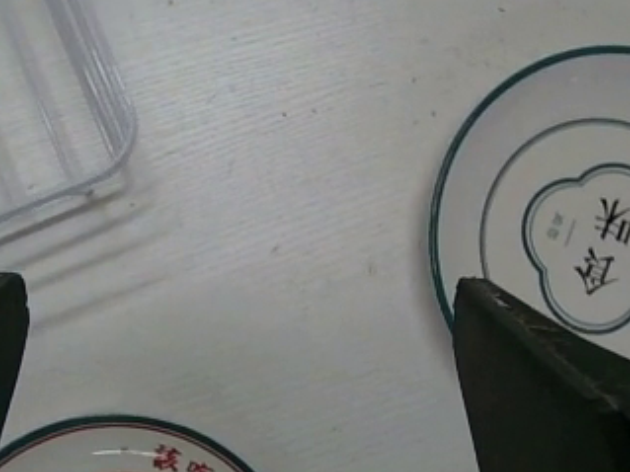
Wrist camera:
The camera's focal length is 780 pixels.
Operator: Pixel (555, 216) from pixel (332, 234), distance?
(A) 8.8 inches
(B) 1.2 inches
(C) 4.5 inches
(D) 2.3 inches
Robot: C
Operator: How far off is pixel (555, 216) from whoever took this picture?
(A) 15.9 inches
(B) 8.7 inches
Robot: A
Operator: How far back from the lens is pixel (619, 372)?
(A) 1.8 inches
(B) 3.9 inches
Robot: B
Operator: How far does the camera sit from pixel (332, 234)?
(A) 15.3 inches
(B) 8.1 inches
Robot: A
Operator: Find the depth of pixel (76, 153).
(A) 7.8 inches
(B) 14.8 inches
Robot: B
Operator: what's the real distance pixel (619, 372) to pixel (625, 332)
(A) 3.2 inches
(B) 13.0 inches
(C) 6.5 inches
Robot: B
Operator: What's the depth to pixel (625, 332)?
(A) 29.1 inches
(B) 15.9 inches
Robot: B
